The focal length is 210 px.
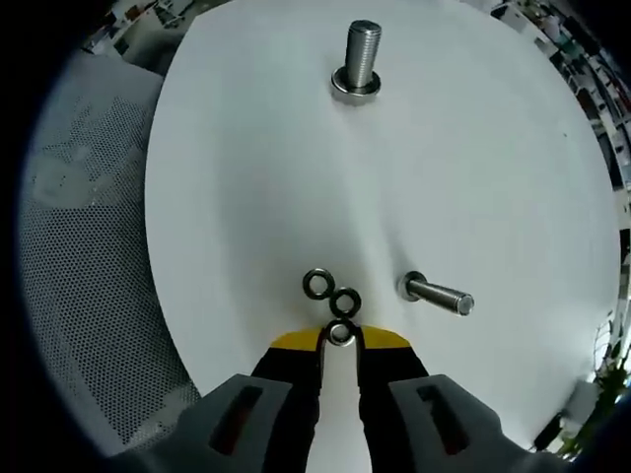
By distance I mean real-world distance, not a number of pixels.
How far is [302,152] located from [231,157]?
0.053 meters

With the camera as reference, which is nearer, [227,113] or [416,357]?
[416,357]

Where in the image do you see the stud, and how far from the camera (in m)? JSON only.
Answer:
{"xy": [360, 61], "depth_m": 0.096}

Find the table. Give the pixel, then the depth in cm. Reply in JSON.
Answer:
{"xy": [246, 197], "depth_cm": 12.9}

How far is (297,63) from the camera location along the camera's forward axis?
14.0 centimetres

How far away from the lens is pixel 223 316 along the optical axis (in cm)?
12.2

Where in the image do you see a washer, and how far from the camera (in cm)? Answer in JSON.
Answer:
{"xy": [341, 333], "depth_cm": 12.2}

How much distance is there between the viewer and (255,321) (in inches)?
4.81

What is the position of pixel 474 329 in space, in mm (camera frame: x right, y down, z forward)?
(113, 73, 123)

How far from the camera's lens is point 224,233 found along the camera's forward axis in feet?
0.415

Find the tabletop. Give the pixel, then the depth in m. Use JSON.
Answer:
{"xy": [246, 177], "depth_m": 0.130}

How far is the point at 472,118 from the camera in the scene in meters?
0.138

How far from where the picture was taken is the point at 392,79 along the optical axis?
0.458 feet

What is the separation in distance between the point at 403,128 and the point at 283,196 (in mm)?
102

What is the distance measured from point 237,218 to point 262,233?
2.1 centimetres

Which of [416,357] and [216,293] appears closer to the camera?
[416,357]

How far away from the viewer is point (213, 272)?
0.407 feet

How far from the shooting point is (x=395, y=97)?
0.451ft

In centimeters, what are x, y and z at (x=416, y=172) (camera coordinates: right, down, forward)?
(5.9, -4.4, 13.2)

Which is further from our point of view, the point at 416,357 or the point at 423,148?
the point at 423,148

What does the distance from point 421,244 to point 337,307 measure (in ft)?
0.221
